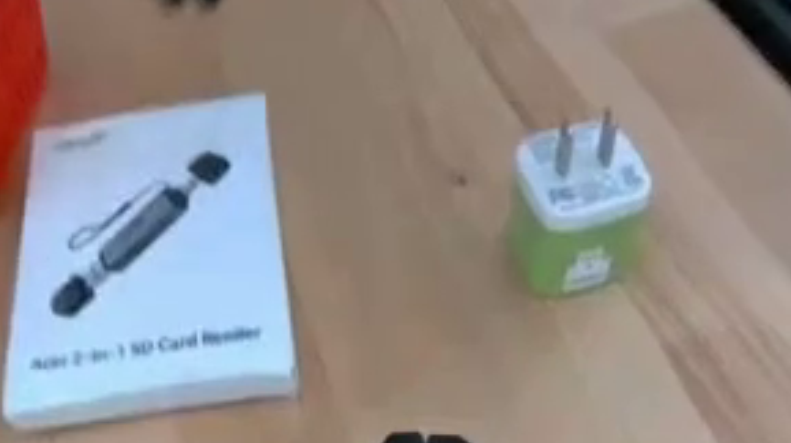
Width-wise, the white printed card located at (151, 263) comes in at 83 millimeters.
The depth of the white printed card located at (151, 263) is 275 millimeters.
